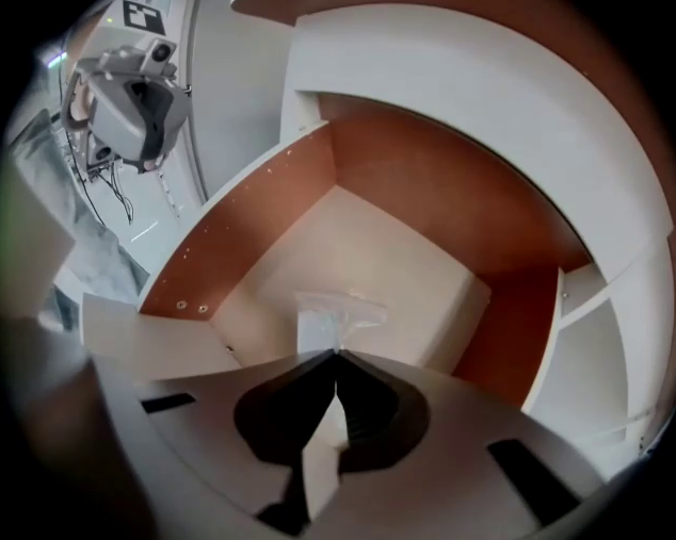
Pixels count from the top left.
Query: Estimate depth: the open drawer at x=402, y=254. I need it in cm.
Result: 18.2cm, roughly.
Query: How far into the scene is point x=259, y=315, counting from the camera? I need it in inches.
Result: 6.5in or so.
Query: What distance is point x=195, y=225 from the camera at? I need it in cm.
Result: 10.4cm or so.
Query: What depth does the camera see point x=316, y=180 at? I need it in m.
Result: 0.185m, roughly.
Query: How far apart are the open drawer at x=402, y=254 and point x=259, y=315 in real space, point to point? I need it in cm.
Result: It comes to 17.9cm.
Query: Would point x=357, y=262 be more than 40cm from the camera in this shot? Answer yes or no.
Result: No.
